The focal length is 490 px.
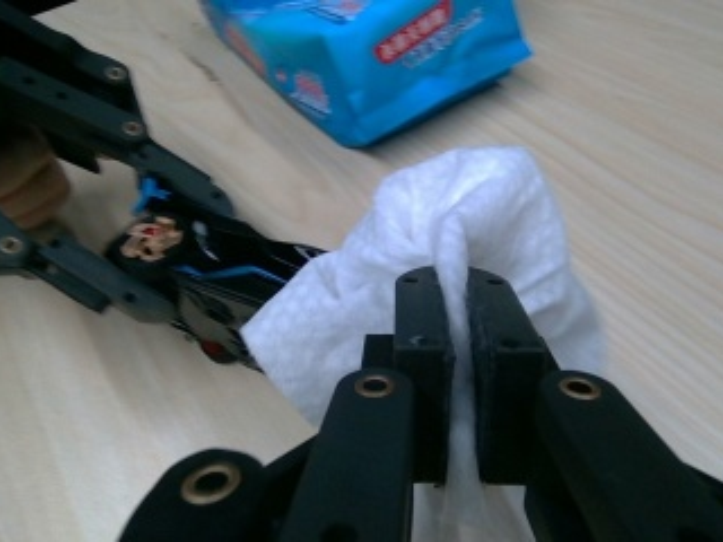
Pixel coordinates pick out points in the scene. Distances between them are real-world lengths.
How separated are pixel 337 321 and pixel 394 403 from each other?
0.03m

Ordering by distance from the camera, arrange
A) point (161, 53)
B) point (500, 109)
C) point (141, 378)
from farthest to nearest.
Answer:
point (161, 53) > point (500, 109) > point (141, 378)

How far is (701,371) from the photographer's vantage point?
0.17m

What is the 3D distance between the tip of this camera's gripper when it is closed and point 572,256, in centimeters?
12.0

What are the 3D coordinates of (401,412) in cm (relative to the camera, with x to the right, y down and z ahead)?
(0.5, 1.8, 6.1)

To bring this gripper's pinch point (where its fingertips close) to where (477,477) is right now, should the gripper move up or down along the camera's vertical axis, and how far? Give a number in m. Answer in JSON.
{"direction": "down", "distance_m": 0.027}

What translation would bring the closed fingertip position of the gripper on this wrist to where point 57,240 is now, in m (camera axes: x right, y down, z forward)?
(-0.110, -0.016, 0.045)

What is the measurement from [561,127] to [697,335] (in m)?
0.13

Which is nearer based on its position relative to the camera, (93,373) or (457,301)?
(457,301)

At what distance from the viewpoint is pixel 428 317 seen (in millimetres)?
79

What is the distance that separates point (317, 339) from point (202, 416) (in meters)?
0.11

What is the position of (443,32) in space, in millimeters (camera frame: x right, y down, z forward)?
(41, -119, 242)

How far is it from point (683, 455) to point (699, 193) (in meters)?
0.13

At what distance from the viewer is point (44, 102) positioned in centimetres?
16.7

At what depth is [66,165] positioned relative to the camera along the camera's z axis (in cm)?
28.8

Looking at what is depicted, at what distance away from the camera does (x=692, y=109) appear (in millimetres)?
252

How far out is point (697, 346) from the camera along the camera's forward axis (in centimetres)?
17.2

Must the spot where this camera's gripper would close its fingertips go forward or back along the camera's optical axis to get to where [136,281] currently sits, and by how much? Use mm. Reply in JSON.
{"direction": "forward", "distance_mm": 44}

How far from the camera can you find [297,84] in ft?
0.88

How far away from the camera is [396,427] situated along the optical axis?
5.8 cm

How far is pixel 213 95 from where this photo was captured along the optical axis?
0.32 meters

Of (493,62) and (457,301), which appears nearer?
(457,301)

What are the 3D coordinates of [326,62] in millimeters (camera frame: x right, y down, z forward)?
(-16, -99, 233)

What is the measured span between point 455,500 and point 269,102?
27.4cm

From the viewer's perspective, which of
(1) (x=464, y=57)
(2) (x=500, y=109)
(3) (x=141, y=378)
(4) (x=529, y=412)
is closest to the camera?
(4) (x=529, y=412)

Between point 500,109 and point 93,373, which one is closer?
point 93,373

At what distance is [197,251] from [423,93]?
0.15 metres
